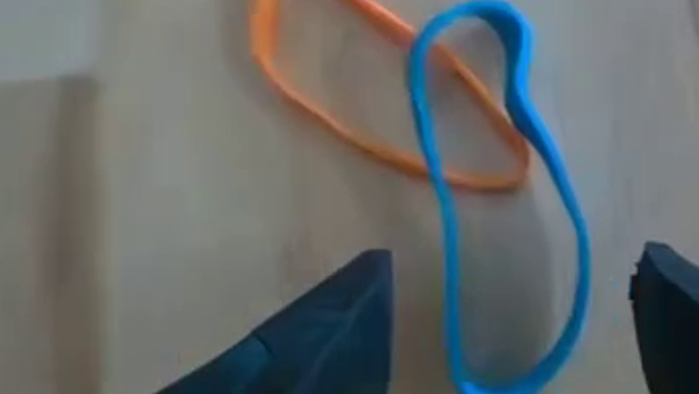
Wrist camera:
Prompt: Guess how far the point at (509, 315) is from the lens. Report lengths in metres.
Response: 0.121 metres.

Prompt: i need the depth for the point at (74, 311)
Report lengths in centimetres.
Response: 14.3 centimetres.

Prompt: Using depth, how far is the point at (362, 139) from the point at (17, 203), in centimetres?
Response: 7.4 centimetres.

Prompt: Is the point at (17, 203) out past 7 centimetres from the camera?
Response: Yep.

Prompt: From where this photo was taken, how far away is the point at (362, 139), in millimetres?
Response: 132 millimetres.

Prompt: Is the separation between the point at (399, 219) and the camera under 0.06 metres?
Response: Nope.

